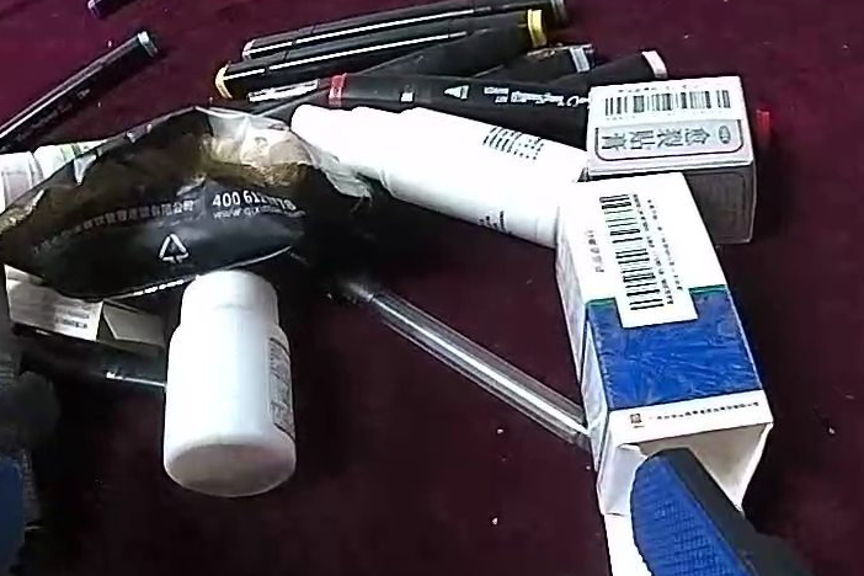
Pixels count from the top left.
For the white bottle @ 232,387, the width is 3 centimeters.
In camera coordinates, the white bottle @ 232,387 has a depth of 19 centimeters.
